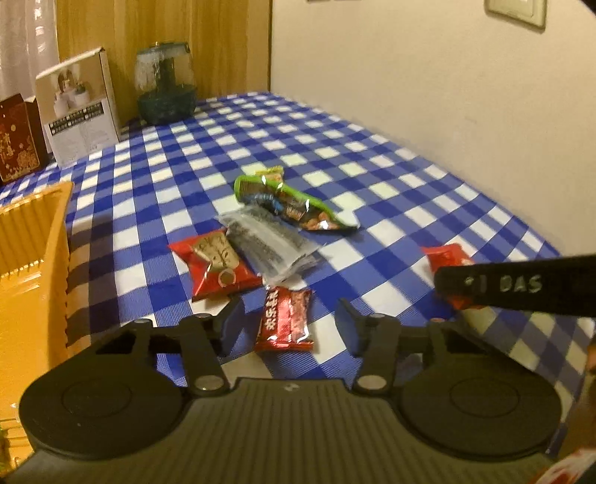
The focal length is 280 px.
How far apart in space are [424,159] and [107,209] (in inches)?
17.13

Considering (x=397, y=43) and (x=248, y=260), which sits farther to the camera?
(x=397, y=43)

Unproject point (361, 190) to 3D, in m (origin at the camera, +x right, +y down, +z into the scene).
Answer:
(0.080, -0.050, 0.302)

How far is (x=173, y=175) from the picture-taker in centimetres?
32.3

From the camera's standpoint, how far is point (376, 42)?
1.185 feet

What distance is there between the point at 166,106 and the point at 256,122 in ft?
0.591

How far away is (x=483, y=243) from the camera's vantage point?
0.780ft

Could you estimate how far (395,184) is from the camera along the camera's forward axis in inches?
12.47

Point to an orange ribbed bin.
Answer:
(32,261)

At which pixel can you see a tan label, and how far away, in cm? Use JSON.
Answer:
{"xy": [215, 263], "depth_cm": 18.0}

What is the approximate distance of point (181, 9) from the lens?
0.422 metres

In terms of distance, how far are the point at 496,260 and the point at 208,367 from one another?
27.3 centimetres

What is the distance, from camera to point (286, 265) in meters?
0.190

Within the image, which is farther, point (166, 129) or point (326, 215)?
point (166, 129)

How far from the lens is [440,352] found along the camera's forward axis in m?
0.067

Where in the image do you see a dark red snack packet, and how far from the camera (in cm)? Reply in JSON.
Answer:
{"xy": [285, 321], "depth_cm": 16.5}

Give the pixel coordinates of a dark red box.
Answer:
(19, 140)

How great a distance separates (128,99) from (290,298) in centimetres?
58.2

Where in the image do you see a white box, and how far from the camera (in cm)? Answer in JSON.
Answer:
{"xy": [80, 108], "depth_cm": 33.7}

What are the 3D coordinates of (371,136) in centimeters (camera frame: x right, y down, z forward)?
(13.5, -16.3, 42.6)

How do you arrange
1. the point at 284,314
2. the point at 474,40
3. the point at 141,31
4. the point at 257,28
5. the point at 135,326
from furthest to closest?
the point at 257,28
the point at 141,31
the point at 474,40
the point at 284,314
the point at 135,326

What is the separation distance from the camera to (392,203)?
0.938ft

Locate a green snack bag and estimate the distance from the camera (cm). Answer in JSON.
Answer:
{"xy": [291, 204], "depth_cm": 23.8}
